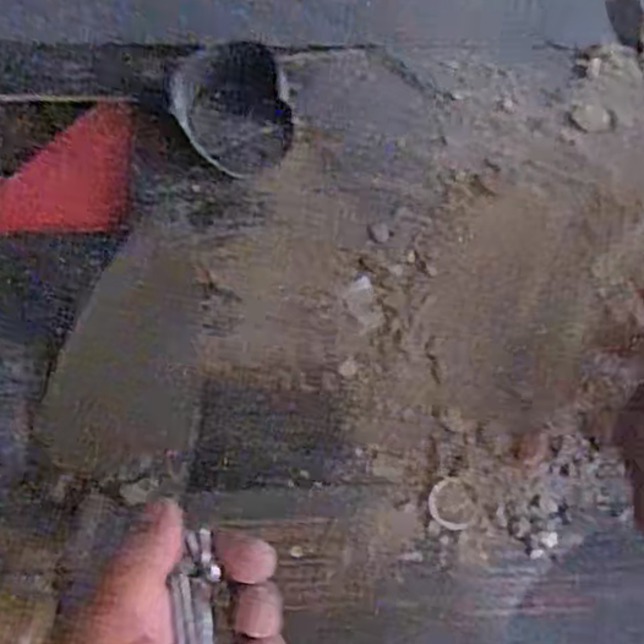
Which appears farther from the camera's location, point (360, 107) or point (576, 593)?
point (360, 107)

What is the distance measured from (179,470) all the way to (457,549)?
5.57 inches

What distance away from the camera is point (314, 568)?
0.399m

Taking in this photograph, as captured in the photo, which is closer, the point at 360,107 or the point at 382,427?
the point at 382,427

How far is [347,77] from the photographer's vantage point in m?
0.479

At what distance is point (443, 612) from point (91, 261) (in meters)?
0.260

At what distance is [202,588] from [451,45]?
337 millimetres

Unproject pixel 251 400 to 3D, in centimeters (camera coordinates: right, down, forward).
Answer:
(-3.6, 4.0, 41.6)

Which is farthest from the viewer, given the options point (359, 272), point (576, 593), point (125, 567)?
point (359, 272)

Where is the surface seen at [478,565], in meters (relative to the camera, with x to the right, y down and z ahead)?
(0.076, 0.118, 0.396)

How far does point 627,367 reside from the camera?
427mm

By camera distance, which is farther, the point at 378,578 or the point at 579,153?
the point at 579,153

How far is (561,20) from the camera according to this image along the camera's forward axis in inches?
19.23

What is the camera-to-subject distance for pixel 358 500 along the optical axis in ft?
1.325

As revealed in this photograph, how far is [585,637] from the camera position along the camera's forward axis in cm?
38.9

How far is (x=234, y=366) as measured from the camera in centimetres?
42.2

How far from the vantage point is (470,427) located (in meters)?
0.402

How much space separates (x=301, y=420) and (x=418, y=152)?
0.167 meters

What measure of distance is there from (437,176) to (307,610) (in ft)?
0.795

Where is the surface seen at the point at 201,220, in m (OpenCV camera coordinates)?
(-0.066, -0.055, 0.451)

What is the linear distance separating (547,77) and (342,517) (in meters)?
0.280

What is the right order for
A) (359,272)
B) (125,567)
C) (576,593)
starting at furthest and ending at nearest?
(359,272) > (576,593) > (125,567)

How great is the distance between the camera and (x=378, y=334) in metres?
0.424
